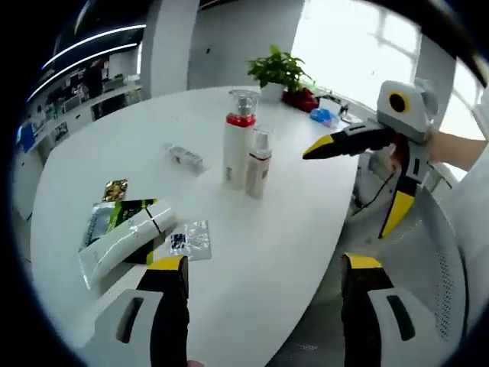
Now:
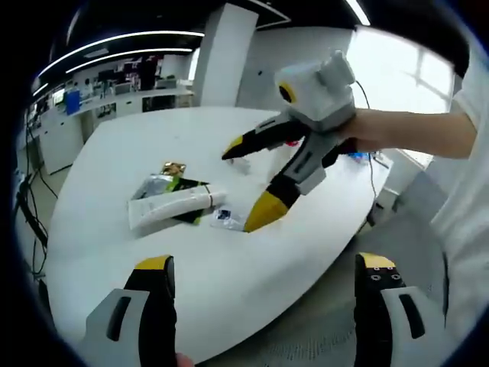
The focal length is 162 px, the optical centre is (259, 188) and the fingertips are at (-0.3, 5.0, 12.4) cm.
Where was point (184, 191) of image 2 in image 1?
[125, 223]
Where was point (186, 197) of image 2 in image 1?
[126, 234]
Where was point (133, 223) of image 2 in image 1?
[88, 282]
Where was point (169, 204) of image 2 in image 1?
[112, 248]
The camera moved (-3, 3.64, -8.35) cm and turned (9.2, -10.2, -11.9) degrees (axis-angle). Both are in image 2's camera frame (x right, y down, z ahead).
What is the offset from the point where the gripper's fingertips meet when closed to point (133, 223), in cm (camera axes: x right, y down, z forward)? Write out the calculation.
Match in image 1: (88, 282)
Lens distortion: too large to triangulate
Estimated depth ≈ 19.5 cm
Right of the camera ≈ -20.1 cm
Down from the camera ≈ 5.6 cm
Offset = (right, down, depth) - fingertips = (-20.1, 5.6, 19.5) - (-0.3, 5.0, 12.4) = (-19.8, 0.6, 7.1) cm
Between the fingers? no
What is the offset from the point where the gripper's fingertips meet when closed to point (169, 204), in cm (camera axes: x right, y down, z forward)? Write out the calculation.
Match in image 1: (112, 248)
Lens distortion: too large to triangulate
Estimated depth ≈ 23.8 cm
Right of the camera ≈ -15.0 cm
Down from the camera ≈ 2.7 cm
Offset = (right, down, depth) - fingertips = (-15.0, 2.7, 23.8) - (-0.3, 5.0, 12.4) = (-14.7, -2.3, 11.4) cm
Between the fingers? no
